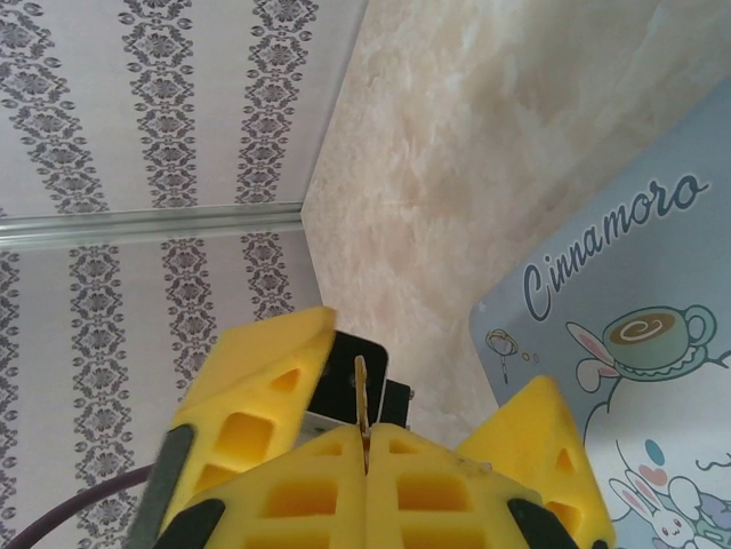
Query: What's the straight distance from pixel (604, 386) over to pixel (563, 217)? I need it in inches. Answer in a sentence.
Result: As the crow flies, pixel (604, 386) to pixel (563, 217) is 5.1 inches.
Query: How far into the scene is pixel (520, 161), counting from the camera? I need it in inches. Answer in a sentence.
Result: Pixel (520, 161) sits 11.4 inches from the camera.
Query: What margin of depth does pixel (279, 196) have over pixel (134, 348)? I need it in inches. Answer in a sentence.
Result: Along the optical axis, pixel (279, 196) is offset behind pixel (134, 348) by 5.0 inches.
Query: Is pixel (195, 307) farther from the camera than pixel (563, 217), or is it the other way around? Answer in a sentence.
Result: For pixel (195, 307) versus pixel (563, 217), the deeper object is pixel (195, 307).
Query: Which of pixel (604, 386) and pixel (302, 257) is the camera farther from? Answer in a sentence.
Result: Seen from the camera, of pixel (604, 386) and pixel (302, 257) the further one is pixel (302, 257).
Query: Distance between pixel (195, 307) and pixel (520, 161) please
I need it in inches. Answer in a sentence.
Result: The estimated distance from pixel (520, 161) to pixel (195, 307) is 23.4 inches.
